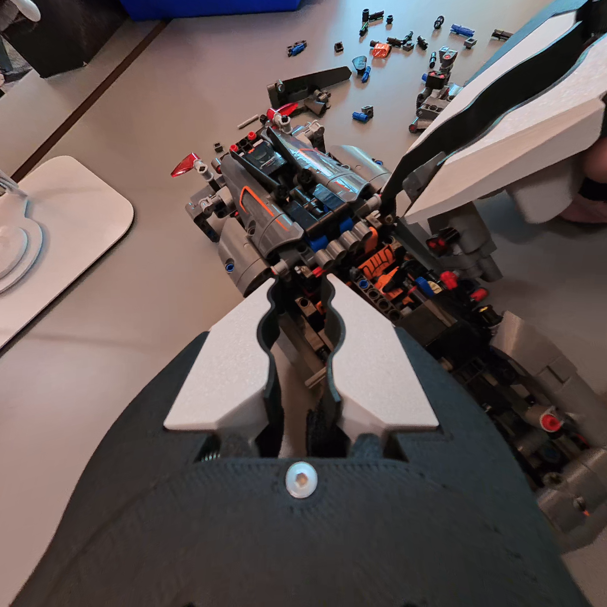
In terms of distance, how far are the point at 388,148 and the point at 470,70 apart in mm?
118

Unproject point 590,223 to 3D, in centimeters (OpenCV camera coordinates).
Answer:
(19.0, -5.3, 16.9)

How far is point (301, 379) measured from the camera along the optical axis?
148 mm

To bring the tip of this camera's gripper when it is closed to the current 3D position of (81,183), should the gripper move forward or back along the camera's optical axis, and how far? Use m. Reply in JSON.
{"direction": "forward", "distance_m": 0.108}

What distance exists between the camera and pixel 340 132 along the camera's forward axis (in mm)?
235

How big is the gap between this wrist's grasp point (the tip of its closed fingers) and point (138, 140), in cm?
27.2

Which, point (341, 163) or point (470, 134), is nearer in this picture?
point (470, 134)

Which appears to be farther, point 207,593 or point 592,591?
point 592,591

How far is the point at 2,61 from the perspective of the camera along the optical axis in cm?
219.6

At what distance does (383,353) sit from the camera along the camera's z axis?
0.08 meters

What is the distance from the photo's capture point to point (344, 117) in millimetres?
241

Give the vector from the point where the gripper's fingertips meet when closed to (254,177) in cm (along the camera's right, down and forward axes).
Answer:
(-3.0, -6.2, 0.4)

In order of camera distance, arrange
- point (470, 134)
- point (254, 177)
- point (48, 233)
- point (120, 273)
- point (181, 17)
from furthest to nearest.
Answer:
point (181, 17) > point (48, 233) > point (120, 273) > point (254, 177) > point (470, 134)

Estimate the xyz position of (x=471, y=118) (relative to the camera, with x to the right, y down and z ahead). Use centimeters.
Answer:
(7.9, -8.8, 12.0)

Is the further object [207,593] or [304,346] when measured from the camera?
[304,346]

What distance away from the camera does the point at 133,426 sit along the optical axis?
0.06 m

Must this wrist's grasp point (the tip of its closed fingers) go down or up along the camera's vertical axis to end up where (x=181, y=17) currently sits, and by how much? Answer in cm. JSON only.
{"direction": "up", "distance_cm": 39.3}

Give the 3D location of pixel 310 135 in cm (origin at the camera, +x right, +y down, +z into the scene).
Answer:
(0.5, -11.6, 17.6)

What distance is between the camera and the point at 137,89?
31.4 centimetres

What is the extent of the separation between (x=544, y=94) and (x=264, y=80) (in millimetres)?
285

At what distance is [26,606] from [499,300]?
21.1cm

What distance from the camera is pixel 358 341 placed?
3.45 inches

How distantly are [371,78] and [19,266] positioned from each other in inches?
14.68

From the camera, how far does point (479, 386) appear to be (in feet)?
0.39

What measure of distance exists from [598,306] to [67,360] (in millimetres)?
358

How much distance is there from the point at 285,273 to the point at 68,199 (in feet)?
0.88

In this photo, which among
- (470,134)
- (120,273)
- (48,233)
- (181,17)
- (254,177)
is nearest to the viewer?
(470,134)
